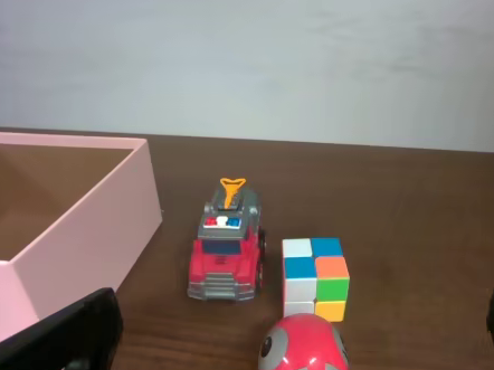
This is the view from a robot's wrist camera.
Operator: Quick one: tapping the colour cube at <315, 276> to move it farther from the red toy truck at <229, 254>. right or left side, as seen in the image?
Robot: left
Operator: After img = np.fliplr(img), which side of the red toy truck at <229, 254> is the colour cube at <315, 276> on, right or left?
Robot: left
